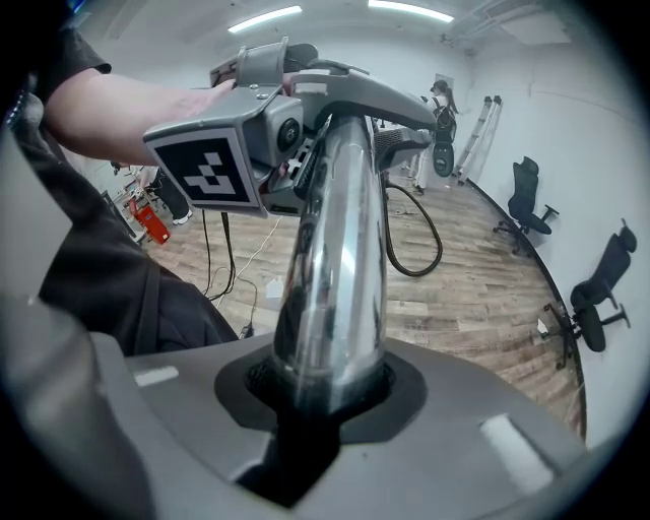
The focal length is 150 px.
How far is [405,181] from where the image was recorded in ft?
7.372

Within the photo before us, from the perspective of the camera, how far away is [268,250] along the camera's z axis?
129.5 cm

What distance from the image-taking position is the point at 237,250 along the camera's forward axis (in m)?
1.319

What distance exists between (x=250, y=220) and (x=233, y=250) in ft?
1.502

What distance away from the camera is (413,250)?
123.0cm

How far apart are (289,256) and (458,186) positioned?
3.322 meters

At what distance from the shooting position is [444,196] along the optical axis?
6.321 feet

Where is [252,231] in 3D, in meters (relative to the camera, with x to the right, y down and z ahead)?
(-0.742, -0.251, 1.495)

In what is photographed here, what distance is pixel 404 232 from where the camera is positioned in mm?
1392

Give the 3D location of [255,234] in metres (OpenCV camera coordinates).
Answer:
(-0.689, -0.213, 1.459)

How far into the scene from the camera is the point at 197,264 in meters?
1.217

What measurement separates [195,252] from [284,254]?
3.344 ft

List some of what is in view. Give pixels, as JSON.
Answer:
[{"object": "tube", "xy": [334, 273]}]

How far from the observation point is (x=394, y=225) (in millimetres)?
1455

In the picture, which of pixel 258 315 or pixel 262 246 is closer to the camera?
pixel 258 315

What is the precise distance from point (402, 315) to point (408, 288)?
0.212 meters

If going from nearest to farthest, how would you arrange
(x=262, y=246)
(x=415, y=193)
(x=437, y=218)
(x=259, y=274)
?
(x=259, y=274) < (x=262, y=246) < (x=437, y=218) < (x=415, y=193)

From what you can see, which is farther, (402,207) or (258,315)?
(402,207)
